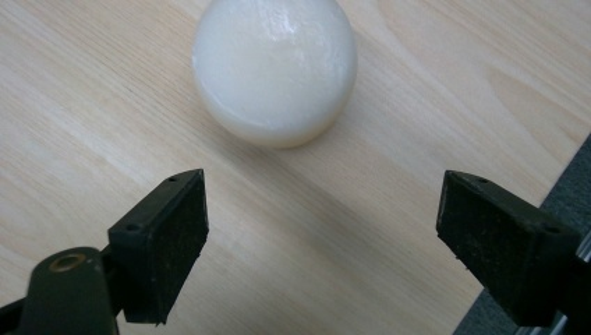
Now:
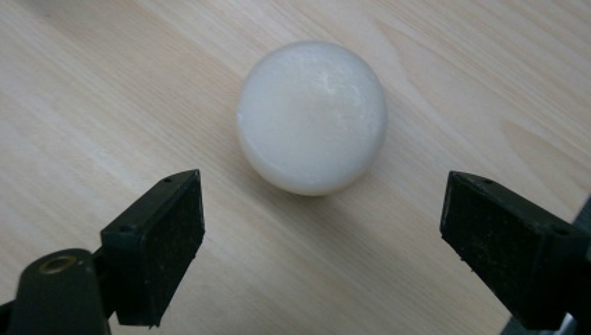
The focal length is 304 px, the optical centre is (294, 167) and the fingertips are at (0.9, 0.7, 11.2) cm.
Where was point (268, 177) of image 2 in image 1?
[227, 126]
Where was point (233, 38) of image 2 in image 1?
out of view
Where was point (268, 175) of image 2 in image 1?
[227, 122]
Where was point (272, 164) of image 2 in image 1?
[230, 109]
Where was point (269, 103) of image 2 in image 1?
[225, 44]
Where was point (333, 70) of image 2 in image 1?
[295, 6]
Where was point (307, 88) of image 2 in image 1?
[266, 26]
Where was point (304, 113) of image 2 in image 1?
[262, 53]
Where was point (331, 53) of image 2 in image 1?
out of view
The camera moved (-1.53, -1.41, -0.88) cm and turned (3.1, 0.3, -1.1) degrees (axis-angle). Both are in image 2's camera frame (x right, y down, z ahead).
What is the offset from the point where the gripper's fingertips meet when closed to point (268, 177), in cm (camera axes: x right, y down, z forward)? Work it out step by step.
Match in image 1: (227, 126)
Lens distortion: small
With the camera's turn undone = (227, 126) rotated by (-3.1, -0.3, 1.1) degrees = (226, 141)
Disparity in x = 226 - 268 = -42 px
Pixels from centre = 226 - 294 = -68 px
Depth = (focal length × move right - pixels from centre × move ahead) / disparity = (304 × (-1.53) - (-68) × (-0.88)) / (-42) = (-465.12 - 59.84) / (-42) = -524.96 / (-42) = 12.5 cm
Right of the camera = (x - centre x) × depth / focal length = (268 - 294) × 12.5 / 304 = -1.1 cm
Down from the camera = (y - centre y) × depth / focal length = (177 - 167) × 12.5 / 304 = 0.4 cm
From the fingertips = (right, down, depth) - fingertips = (-1.1, 0.4, 12.5) - (0.9, 0.7, 11.2) = (-2.0, -0.3, 1.3) cm
Is that point where the fingertips would close? maybe
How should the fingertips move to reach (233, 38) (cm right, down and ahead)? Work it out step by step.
Match in image 1: out of view, so can't triangulate
Estimated depth ≈ 16.2 cm
Right of the camera = (x - centre x) × depth / focal length = (233 - 294) × 16.2 / 304 = -3.3 cm
Down from the camera = (y - centre y) × depth / focal length = (38 - 167) × 16.2 / 304 = -6.9 cm
From the fingertips = (right, down, depth) - fingertips = (-3.3, -6.9, 16.2) - (0.9, 0.7, 11.2) = (-4.2, -7.6, 5.0) cm
Is that point where the fingertips would close? no
